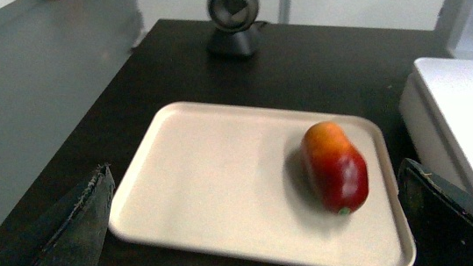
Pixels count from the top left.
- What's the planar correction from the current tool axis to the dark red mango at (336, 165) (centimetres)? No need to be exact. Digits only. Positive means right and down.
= (11, 17)
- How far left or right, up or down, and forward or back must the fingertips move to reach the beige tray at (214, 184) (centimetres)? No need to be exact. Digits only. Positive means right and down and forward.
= (-2, 23, 22)
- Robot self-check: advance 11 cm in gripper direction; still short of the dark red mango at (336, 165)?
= yes
